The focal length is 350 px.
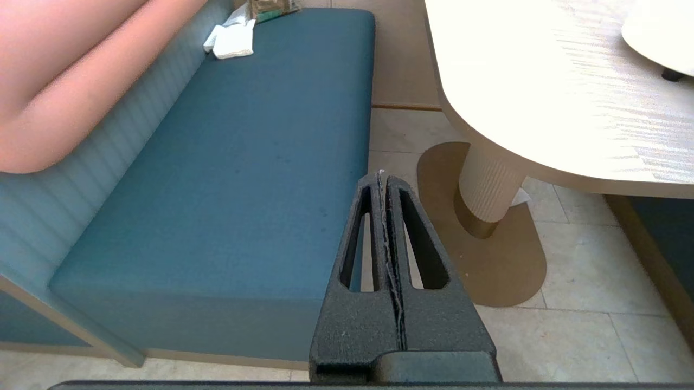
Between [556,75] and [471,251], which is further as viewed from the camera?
[471,251]

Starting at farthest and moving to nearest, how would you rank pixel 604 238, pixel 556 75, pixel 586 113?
pixel 604 238 → pixel 556 75 → pixel 586 113

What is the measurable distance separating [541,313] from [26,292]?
122.3 cm

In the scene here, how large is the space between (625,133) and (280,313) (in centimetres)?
52.9

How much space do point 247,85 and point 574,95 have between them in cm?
77.5

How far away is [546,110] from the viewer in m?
0.401

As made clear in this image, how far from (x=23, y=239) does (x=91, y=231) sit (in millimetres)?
110

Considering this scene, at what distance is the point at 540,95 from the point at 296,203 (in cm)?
42.8

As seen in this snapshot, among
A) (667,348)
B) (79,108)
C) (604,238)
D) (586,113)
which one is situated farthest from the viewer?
(604,238)

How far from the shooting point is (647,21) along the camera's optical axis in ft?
1.530

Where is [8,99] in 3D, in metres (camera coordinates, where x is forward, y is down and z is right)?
(0.455, -0.133, -0.444)

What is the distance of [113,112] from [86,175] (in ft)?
0.476

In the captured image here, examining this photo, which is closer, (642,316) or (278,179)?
(278,179)

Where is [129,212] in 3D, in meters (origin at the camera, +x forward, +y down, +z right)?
(0.645, 0.018, -0.407)

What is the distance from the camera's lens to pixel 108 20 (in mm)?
577

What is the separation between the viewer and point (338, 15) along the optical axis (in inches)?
49.56

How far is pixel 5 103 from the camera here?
450mm

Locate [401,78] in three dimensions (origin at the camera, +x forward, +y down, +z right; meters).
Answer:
(1.615, -0.565, 0.231)

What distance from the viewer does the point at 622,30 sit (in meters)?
0.558

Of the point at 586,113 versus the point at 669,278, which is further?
the point at 669,278

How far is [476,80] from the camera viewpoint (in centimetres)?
43.7

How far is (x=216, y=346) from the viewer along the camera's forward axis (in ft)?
2.463

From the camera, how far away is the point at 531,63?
0.475 metres
